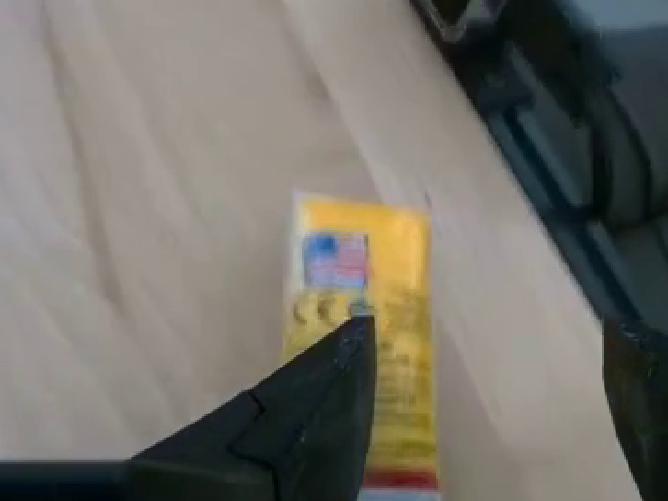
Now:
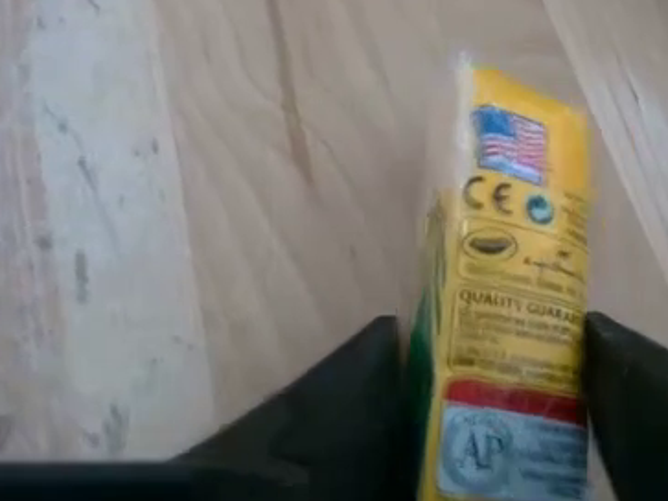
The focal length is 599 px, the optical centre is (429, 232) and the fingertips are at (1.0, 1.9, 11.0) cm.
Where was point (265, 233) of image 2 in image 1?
[74, 367]
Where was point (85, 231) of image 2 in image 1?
out of view
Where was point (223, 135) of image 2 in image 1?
[27, 277]
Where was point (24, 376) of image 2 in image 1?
out of view
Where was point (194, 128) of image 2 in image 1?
out of view
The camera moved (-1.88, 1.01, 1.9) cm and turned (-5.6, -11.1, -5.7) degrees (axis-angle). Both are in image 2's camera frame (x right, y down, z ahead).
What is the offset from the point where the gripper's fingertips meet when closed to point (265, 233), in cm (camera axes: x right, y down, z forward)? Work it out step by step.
Same point in image 1: (74, 367)
Lens distortion: small
With the camera's turn undone = (74, 367) rotated by (5.6, 11.1, 5.7) degrees = (212, 271)
Disparity in x = 212 - 265 = -53 px
Pixels from centre = 212 - 429 = -217 px
Depth = (focal length * move right - pixels from centre * move ahead) / disparity = (599 * (-1.88) - (-217) * 1.9) / (-53) = (-1126.12 - (-412.3)) / (-53) = -713.82 / (-53) = 13.5 cm
Right of the camera = (x - centre x) * depth / focal length = (265 - 429) * 13.5 / 599 = -3.7 cm
Down from the camera = (y - centre y) * depth / focal length = (233 - 232) * 13.5 / 599 = 0.0 cm
From the fingertips = (right, down, depth) - fingertips = (-3.7, 0.0, 13.5) - (1.0, 1.9, 11.0) = (-4.7, -1.9, 2.5) cm
Is that point where the fingertips would close? no
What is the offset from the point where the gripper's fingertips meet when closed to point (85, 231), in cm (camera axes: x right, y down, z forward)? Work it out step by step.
Same point in image 1: out of view, so can't triangulate
Estimated depth ~ 11.8 cm
Right of the camera = (x - centre x) * depth / focal length = (85 - 429) * 11.8 / 599 = -6.8 cm
Down from the camera = (y - centre y) * depth / focal length = (231 - 232) * 11.8 / 599 = 0.0 cm
From the fingertips = (right, down, depth) - fingertips = (-6.8, 0.0, 11.8) - (1.0, 1.9, 11.0) = (-7.8, -1.9, 0.8) cm
Is that point where the fingertips would close? no
